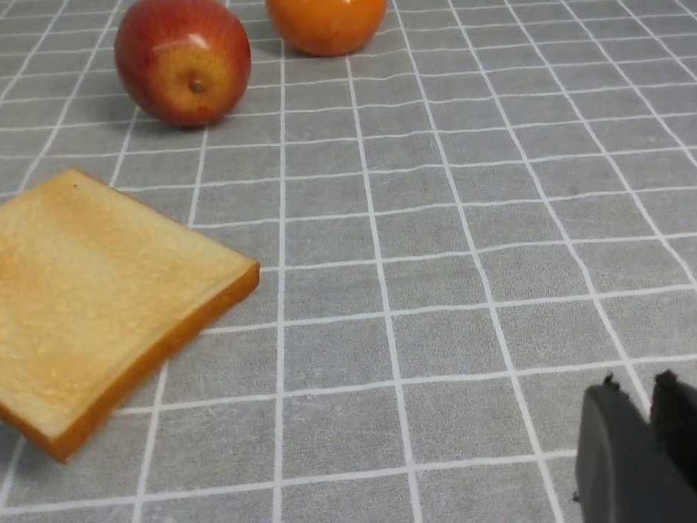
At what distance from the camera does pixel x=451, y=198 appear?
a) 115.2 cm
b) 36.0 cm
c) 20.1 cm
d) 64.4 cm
b

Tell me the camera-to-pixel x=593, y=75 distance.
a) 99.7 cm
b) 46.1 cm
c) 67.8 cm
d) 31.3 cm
b

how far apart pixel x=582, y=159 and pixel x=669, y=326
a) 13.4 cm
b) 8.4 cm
a

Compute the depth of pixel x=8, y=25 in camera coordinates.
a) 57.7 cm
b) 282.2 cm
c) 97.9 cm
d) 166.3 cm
a

